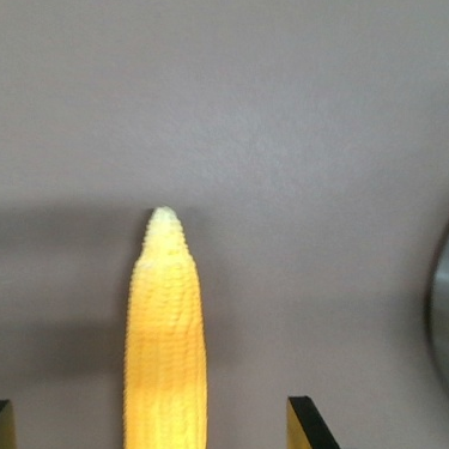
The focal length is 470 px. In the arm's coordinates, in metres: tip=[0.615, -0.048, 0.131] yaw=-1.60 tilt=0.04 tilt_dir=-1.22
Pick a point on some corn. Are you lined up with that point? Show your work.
Corn: pixel (164, 365)
Where the gripper would land: (155, 332)
Offset right in the image ≈ 0.005 m
Offset up in the image ≈ -0.018 m
Image right, in the arm's axes = (cos(yaw), sin(yaw)) = (cos(-1.60), sin(-1.60)) = (-0.029, -1.000)
Image up, in the arm's axes = (-sin(yaw), cos(yaw)) = (1.000, -0.029)
Move = offset right × image right + offset up × image up = 0.005 × (-0.029, -1.000) + (-0.018) × (1.000, -0.029) = (-0.018, -0.004) m
Goal = tip + move = (0.615, -0.048) + (-0.018, -0.004) = (0.597, -0.052) m
Distance to move = √((-0.018)² + (-0.004)²) = 0.018 m
Lined up (within 0.02 m)? 0.018 < 0.02, so yes
